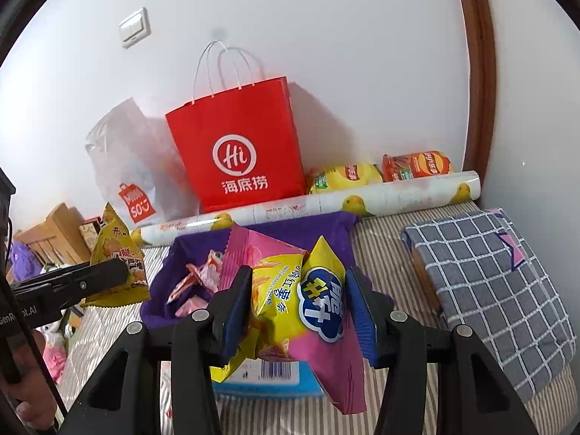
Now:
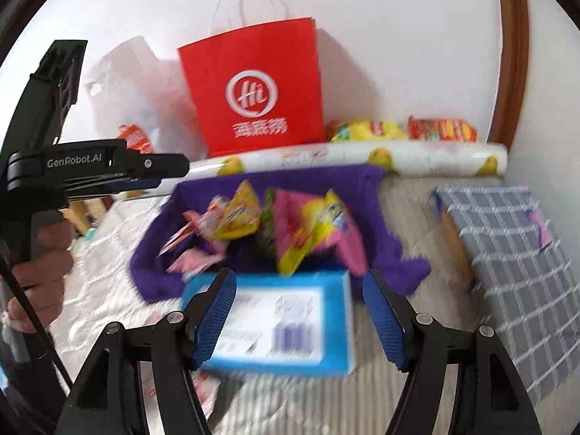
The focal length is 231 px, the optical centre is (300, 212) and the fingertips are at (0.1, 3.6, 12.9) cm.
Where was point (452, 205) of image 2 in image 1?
[420, 241]
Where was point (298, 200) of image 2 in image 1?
[282, 249]
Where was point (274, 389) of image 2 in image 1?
[267, 410]
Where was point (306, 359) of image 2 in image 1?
[287, 382]
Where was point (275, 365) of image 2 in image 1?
[264, 387]
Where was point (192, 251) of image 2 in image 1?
[193, 299]
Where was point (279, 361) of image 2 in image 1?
[267, 384]
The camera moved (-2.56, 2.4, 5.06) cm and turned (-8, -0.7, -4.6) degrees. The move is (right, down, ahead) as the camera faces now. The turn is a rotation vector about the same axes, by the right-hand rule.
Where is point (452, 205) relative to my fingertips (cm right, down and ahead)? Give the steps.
Same point in image 1: (420, 241)
Lens distortion: too large to triangulate
Depth by eye ≈ 26.7 cm
Right of the camera ≈ 21.0 cm
Down from the camera ≈ -1.0 cm
From the fingertips = (right, down, depth) − fingertips = (21.0, -1.0, 26.7) − (0.1, 3.6, 12.9) = (20.9, -4.6, 13.8) cm
Is that point where the fingertips would close? no
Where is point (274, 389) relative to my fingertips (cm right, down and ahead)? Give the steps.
Same point in image 1: (267, 410)
Lens distortion: too large to triangulate
Depth by eye ≈ 17.1 cm
Right of the camera ≈ -2.4 cm
Down from the camera ≈ 16.8 cm
From the fingertips = (right, down, depth) − fingertips = (-2.4, 16.8, 17.1) − (0.1, 3.6, 12.9) = (-2.5, 13.2, 4.2) cm
Is that point where the fingertips would close? no
